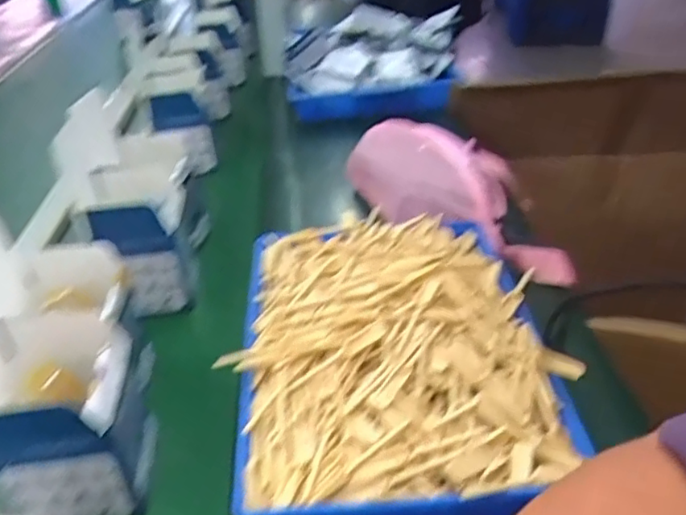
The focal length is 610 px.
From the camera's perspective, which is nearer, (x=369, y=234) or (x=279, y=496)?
(x=279, y=496)

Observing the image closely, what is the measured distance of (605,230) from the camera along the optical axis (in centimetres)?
128.1

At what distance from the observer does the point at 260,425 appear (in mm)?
425

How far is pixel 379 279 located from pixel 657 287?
45.89 inches

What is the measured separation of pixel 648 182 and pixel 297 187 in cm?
74.8

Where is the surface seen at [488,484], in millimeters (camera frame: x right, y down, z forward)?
(89, 138, 369)

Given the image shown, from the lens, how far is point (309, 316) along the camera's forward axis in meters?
0.489

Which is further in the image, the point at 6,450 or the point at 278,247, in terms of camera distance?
the point at 278,247

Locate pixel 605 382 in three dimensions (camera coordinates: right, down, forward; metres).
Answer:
(0.228, 0.108, 0.527)

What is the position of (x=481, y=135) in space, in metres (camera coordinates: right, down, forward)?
(0.241, -0.212, 1.061)

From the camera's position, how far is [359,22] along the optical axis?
1.159 meters

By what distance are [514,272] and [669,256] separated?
3.256 feet

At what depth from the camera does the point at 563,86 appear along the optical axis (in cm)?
91.2

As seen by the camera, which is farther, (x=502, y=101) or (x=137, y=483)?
(x=502, y=101)

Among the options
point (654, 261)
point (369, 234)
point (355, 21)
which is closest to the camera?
point (369, 234)

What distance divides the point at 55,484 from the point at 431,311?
0.952ft

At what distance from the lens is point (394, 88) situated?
949mm

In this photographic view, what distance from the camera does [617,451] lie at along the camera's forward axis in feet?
0.930

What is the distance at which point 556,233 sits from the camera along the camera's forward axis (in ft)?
4.240

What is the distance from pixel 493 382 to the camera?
0.431 m

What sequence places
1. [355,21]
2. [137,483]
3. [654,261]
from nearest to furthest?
1. [137,483]
2. [355,21]
3. [654,261]

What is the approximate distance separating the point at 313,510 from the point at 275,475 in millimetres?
44

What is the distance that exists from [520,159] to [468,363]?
0.741 metres
